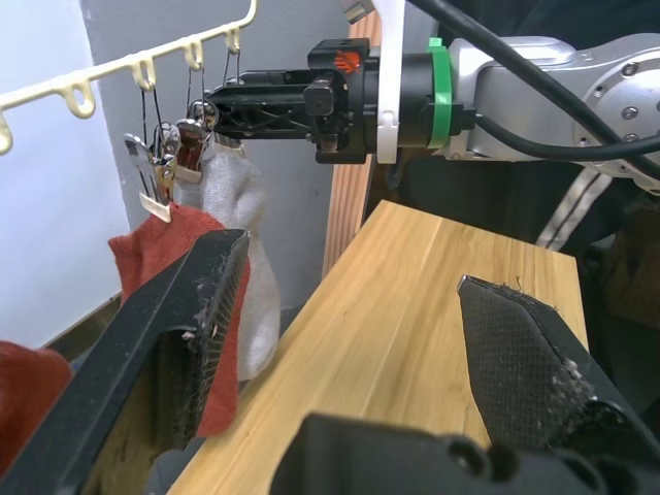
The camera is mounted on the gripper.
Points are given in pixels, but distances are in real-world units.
distance the spot at (327, 338) to the spot at (349, 56)	289 mm
the spot at (175, 277) distance to camera	72 mm
the spot at (327, 338) observed depth	416 mm
dist the spot at (336, 430) to the spot at (386, 211)	567 mm
3D dist the spot at (175, 277) to the spot at (438, 340)	369 mm
the spot at (349, 56) camera range	194 mm
